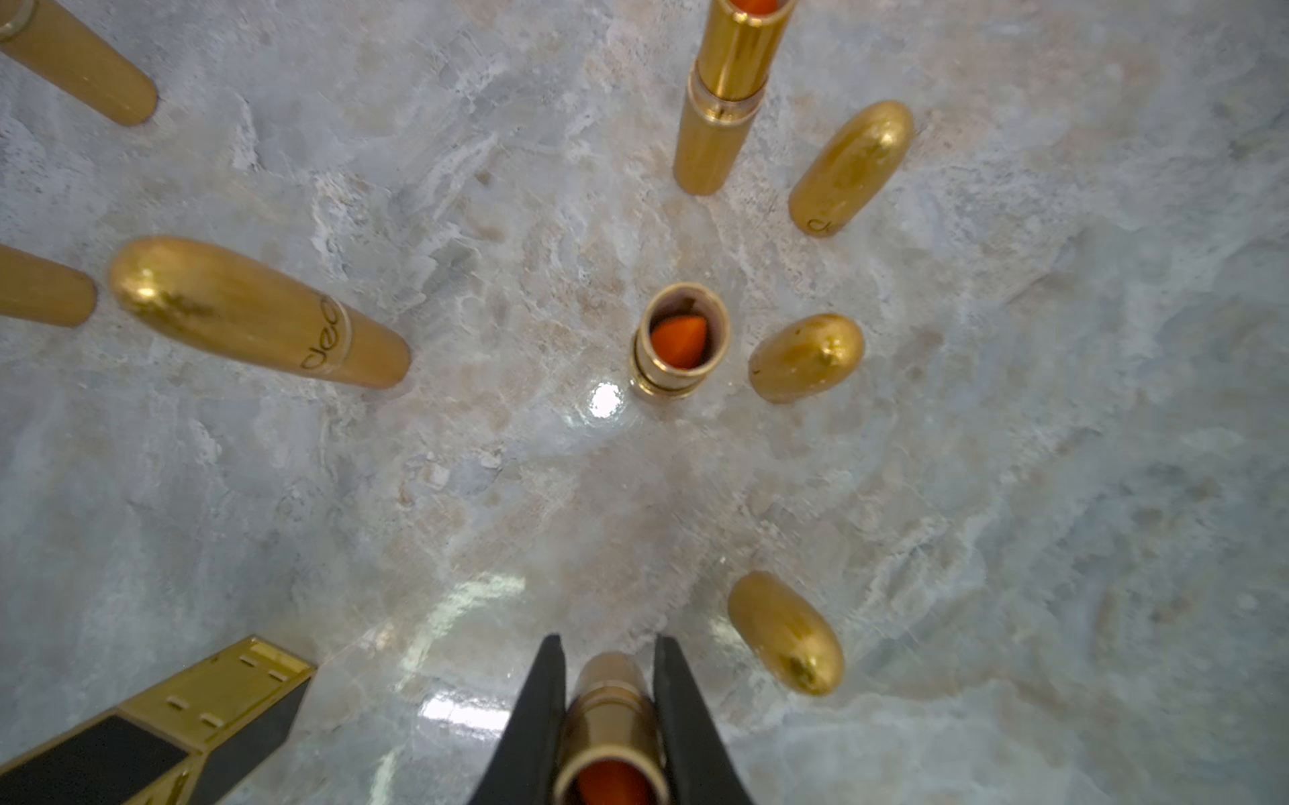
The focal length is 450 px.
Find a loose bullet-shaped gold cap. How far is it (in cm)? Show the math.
Position in the image: (784, 631)
Edges: (735, 583), (837, 685)
Apparent size = √((837 - 735)² + (685 - 583)²) = 144 px
Physical size ≈ 3.6 cm
Distance = focal length · physical size / apparent size = 450 · 3.6 / 144 = 11.2 cm
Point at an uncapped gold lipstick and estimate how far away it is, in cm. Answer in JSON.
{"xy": [609, 718], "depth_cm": 7.0}
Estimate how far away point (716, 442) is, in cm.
13.8
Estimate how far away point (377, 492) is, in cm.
13.8
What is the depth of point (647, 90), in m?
0.15
